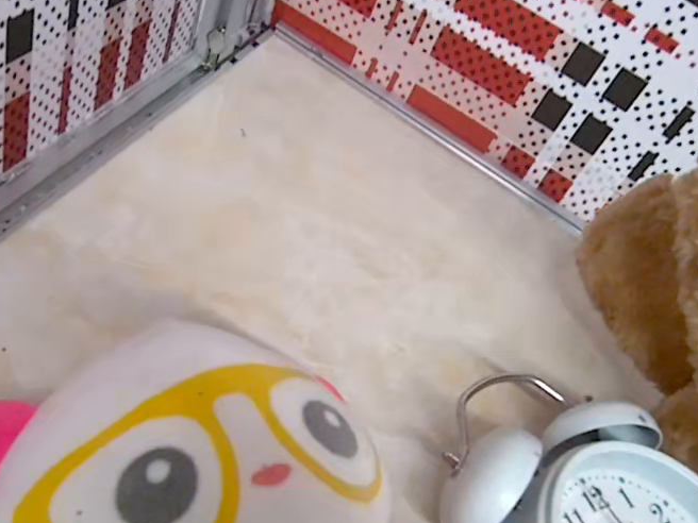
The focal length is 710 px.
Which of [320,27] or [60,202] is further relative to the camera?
[320,27]

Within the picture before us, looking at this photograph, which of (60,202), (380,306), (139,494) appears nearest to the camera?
(139,494)

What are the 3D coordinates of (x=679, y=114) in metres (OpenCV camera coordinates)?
(0.208, -0.083, 0.494)

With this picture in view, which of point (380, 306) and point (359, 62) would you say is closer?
point (380, 306)

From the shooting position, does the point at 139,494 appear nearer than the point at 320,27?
Yes

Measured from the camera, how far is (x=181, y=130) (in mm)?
405

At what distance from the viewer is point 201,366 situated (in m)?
0.206

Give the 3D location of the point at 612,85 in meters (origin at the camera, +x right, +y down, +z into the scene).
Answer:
(0.167, -0.102, 0.499)

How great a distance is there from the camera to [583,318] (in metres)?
0.435

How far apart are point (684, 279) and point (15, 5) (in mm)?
316

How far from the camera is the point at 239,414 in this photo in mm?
196

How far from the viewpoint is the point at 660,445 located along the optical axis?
31.4 centimetres

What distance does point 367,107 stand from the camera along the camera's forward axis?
0.494 m

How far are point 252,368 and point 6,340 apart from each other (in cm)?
12.4

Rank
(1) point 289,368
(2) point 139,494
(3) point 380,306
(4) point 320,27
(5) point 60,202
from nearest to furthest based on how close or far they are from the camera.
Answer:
1. (2) point 139,494
2. (1) point 289,368
3. (5) point 60,202
4. (3) point 380,306
5. (4) point 320,27

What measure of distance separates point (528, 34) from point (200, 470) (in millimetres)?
401

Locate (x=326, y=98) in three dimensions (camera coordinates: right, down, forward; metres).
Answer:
(-0.017, -0.095, 0.482)

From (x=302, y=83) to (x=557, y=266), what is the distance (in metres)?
0.195

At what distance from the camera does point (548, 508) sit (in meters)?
0.255

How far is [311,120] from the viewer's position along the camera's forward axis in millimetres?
459

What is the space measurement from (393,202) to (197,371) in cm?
25.0

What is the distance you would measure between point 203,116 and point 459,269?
168 mm

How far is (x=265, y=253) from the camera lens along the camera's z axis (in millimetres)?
366
